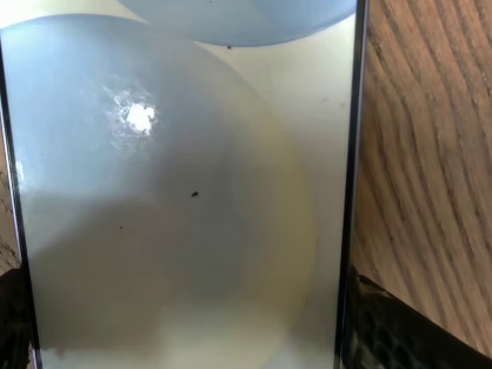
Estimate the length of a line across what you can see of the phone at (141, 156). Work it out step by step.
Physical size ≈ 7.3 cm
Edge pixels: (7, 156), (356, 156)
Apparent size = 356 − 7 = 349 px
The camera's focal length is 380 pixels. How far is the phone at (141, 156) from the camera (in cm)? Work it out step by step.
Depth = focal length × physical size / apparent size = 380 × 7.3 / 349 = 7.9 cm
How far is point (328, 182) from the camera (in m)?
0.08
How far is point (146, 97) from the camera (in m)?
0.08
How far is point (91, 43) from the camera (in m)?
0.08
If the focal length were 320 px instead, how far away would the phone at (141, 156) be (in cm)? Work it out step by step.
Depth = focal length × physical size / apparent size = 320 × 7.3 / 349 = 6.7 cm
